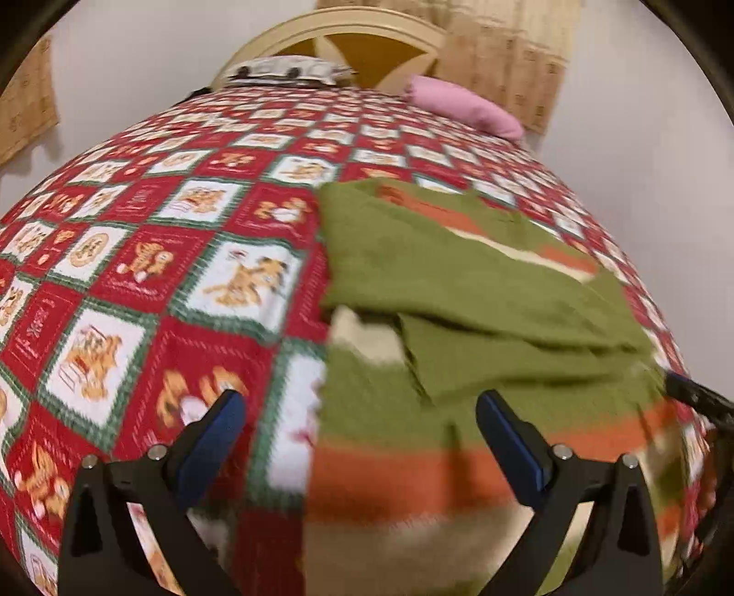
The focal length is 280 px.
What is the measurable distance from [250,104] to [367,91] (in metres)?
0.77

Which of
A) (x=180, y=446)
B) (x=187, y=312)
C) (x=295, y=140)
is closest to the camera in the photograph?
(x=180, y=446)

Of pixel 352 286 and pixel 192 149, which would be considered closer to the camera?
pixel 352 286

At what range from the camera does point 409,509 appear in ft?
0.34

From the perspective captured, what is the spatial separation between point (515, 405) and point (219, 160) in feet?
1.34

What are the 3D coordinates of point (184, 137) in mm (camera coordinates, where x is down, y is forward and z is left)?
(-330, 376, 327)

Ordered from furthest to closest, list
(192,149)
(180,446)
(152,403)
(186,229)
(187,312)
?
(192,149), (186,229), (187,312), (152,403), (180,446)

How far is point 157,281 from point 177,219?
0.09 metres

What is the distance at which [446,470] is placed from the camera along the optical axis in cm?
11.7

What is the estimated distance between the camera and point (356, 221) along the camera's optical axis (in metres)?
0.22

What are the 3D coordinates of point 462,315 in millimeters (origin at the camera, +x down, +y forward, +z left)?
(2, 167, -65)

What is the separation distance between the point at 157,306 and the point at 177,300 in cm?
1.6

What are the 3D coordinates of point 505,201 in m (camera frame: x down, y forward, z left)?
(-0.177, 0.378, -0.233)

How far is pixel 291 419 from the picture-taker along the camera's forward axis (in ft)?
0.43

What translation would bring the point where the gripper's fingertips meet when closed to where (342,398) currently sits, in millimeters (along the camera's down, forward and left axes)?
(7, 3, 7)

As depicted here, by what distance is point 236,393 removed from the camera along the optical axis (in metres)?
0.10

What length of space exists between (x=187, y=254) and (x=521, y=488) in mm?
253

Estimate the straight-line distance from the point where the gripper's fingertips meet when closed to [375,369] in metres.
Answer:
0.02

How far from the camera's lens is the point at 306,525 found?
0.09 meters

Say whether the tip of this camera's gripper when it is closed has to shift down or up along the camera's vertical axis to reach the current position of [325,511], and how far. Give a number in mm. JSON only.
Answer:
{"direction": "down", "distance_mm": 50}

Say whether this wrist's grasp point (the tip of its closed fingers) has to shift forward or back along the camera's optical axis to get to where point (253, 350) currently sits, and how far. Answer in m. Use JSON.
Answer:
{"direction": "forward", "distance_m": 0.027}

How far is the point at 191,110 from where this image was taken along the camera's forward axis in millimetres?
582

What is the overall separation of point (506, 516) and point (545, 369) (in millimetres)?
100

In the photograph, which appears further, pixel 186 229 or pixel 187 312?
pixel 186 229

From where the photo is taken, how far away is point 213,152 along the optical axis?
12.43 inches

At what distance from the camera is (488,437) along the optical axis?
3.58 inches

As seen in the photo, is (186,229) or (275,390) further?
(186,229)
